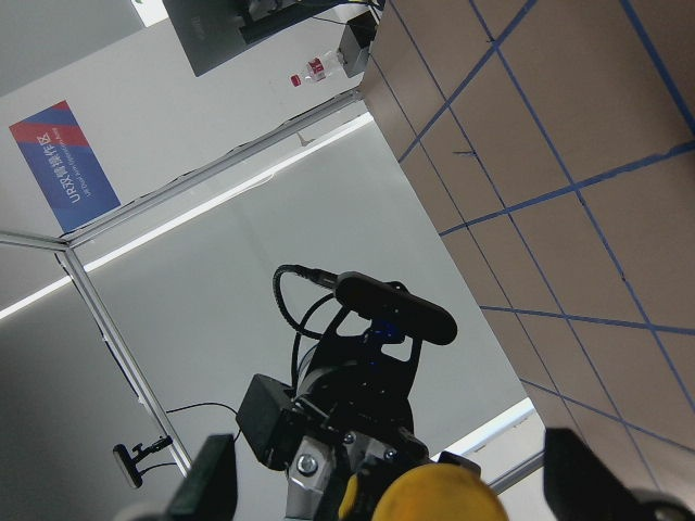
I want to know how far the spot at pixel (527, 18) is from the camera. 0.652 metres.
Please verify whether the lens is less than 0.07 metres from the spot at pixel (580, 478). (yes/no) No.
